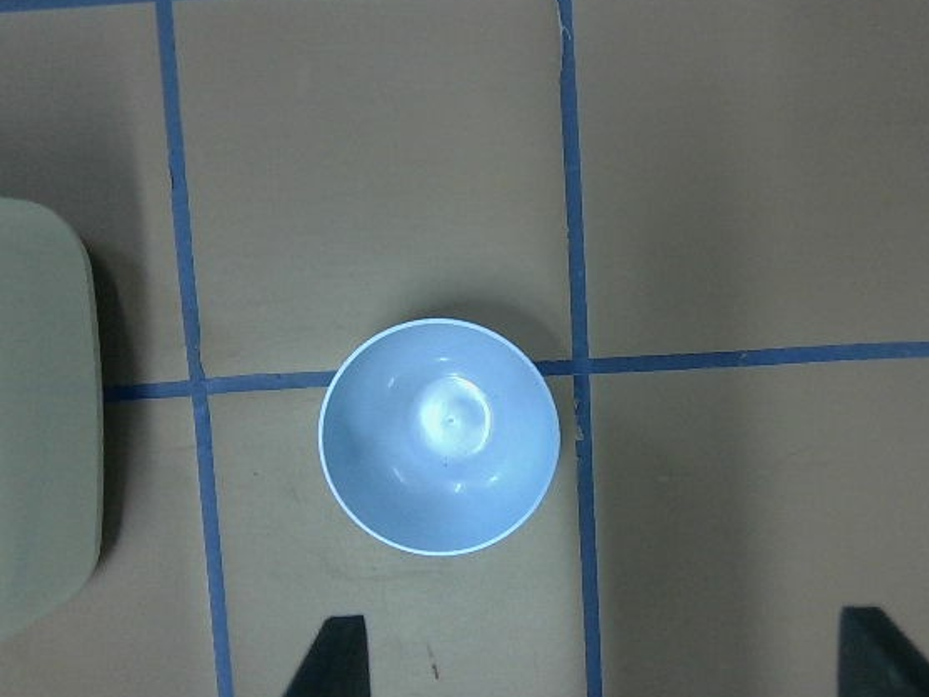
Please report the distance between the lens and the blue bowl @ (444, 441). 48.6 centimeters
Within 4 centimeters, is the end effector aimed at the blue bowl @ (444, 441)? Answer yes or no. No
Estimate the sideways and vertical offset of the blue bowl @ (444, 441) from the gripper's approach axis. 7.4 centimeters to the left / 3.6 centimeters down
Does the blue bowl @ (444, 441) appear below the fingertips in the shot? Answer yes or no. No
